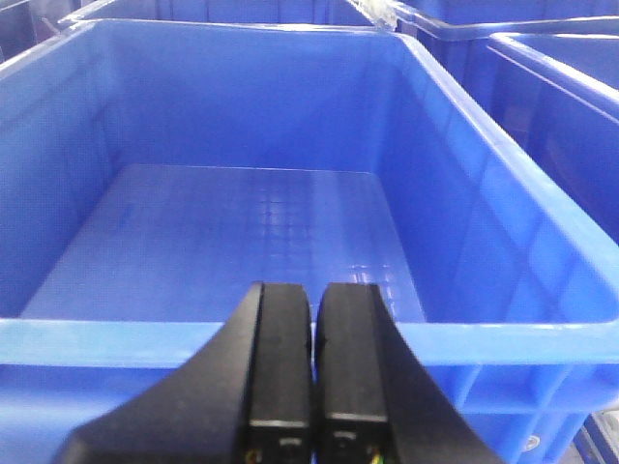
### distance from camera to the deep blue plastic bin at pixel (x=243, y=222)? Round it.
Roughly 47cm from the viewpoint.

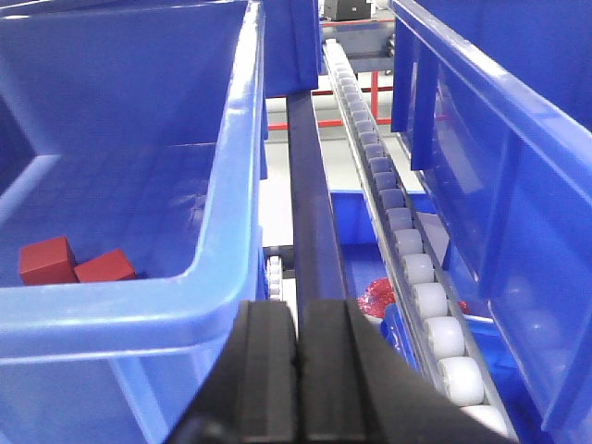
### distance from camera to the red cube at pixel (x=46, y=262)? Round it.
Roughly 36cm from the viewpoint.

